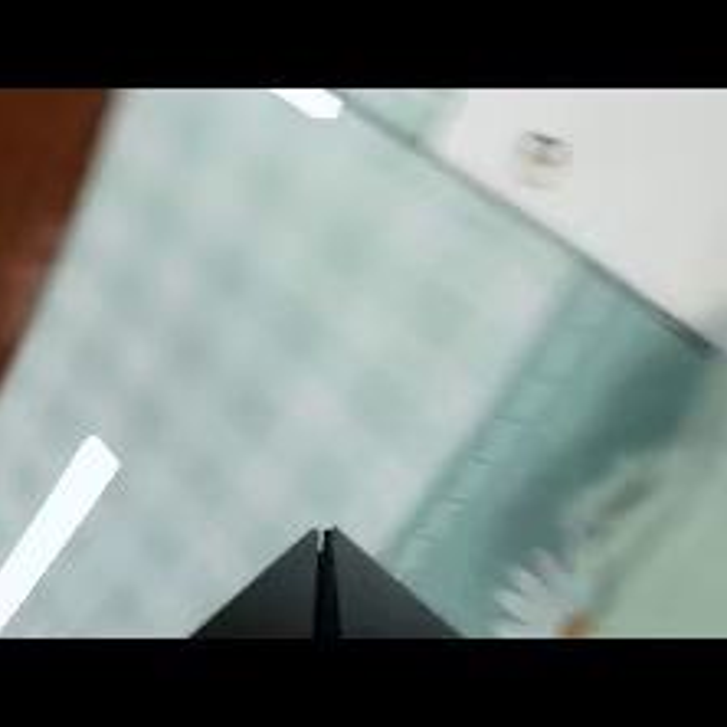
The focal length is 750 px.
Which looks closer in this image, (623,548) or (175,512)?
(623,548)

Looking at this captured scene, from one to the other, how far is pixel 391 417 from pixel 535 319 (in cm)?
12.1

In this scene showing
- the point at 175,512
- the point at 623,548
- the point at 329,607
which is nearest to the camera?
the point at 329,607

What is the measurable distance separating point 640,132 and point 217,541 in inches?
16.81

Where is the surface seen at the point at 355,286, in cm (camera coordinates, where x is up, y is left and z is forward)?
(5.6, 0.6, 55.4)

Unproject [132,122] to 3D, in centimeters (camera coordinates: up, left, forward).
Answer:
(20.8, 20.0, 65.1)

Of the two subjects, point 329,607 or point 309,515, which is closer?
point 329,607

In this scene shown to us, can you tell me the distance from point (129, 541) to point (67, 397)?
0.148 m

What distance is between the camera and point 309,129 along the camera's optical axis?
1.862 feet

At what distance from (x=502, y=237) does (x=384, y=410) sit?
0.144 meters

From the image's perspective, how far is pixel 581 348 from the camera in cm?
48.2

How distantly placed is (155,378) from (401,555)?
0.265 metres

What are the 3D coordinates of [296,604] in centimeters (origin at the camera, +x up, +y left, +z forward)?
(-4.7, 1.3, 14.3)

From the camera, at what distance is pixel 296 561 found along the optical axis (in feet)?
0.550

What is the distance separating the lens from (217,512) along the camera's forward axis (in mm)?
612

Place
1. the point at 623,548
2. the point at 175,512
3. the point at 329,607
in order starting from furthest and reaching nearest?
the point at 175,512, the point at 623,548, the point at 329,607

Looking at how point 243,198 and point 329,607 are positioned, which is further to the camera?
point 243,198

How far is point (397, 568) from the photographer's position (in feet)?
1.719

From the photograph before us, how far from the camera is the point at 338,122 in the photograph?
0.556m

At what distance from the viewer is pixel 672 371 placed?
1.498 ft

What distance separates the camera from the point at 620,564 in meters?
0.460

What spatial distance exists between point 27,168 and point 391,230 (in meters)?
0.358

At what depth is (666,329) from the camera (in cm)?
45.8
